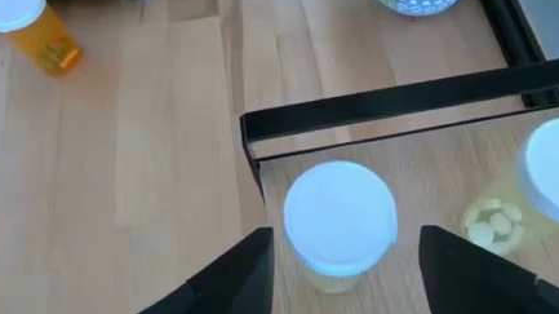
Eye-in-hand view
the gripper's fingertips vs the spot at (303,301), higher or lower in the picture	higher
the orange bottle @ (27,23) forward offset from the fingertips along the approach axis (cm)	24
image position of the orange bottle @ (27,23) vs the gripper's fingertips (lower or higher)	higher
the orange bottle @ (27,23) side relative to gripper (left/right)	left
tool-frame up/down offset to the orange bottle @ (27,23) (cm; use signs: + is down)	-5
